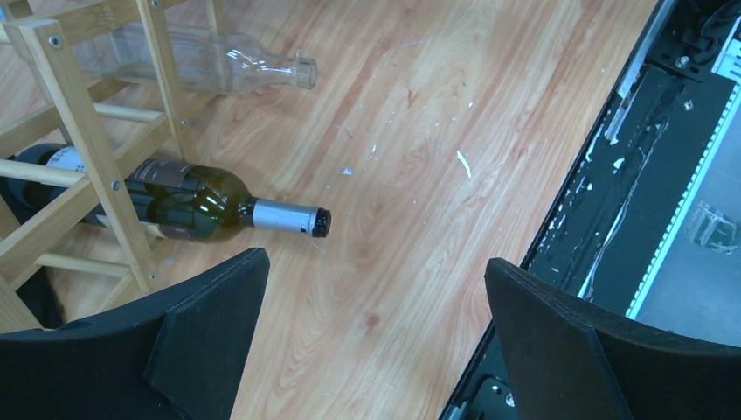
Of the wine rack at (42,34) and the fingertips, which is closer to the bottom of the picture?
the fingertips
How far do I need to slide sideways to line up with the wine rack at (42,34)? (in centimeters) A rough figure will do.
19 cm left
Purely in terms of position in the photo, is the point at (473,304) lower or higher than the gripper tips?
lower
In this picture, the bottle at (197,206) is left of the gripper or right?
left
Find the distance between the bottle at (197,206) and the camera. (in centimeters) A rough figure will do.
approximately 33 cm
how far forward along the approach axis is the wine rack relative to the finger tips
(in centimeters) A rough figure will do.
approximately 13 cm
